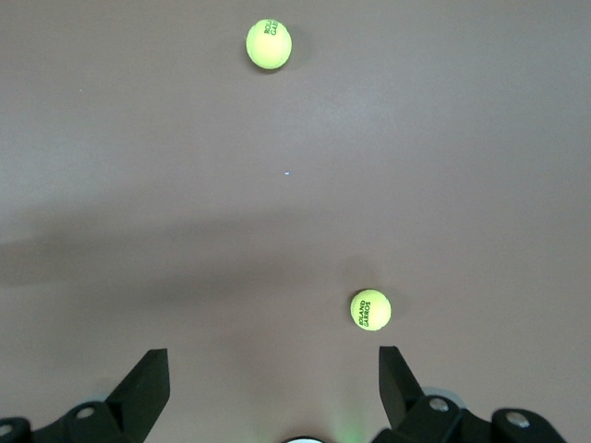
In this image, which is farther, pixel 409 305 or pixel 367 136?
pixel 409 305

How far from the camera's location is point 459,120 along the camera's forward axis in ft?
1.94

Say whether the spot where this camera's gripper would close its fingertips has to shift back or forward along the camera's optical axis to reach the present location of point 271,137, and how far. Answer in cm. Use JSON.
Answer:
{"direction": "forward", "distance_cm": 43.4}

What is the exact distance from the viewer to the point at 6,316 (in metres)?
0.66

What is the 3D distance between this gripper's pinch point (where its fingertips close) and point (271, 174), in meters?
0.47

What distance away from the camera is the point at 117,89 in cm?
58.3

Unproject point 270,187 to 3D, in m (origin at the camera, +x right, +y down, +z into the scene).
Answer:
(-0.047, -0.060, 0.614)

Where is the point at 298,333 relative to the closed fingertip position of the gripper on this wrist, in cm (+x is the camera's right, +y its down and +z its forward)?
(1.3, 14.7, 50.1)

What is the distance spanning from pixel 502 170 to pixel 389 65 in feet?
0.86

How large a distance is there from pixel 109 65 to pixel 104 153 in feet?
0.47

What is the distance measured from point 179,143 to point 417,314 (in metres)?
0.52

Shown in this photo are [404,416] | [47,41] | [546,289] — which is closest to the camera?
[404,416]

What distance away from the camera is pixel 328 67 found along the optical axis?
1.894 feet

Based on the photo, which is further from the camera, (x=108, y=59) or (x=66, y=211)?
(x=66, y=211)

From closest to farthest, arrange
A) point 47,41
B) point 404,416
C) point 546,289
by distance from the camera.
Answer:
point 404,416 → point 47,41 → point 546,289

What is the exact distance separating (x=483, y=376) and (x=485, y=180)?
377 millimetres

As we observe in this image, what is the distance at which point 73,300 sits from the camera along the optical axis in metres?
0.65

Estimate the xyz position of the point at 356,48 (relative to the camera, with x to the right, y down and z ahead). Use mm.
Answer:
(95, -281, 572)

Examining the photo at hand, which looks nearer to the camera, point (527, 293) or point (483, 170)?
point (483, 170)

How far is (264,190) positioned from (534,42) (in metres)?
0.50

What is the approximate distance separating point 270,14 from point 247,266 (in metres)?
0.42

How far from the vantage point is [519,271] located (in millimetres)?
642

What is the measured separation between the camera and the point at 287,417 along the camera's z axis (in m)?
0.70

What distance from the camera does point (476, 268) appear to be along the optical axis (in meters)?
0.64

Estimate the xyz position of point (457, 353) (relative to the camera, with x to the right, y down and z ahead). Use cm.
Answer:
(30.3, 24.7, 67.3)

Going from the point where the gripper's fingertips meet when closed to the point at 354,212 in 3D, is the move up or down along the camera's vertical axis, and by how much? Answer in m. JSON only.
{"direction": "up", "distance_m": 0.077}

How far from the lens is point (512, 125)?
0.59 m
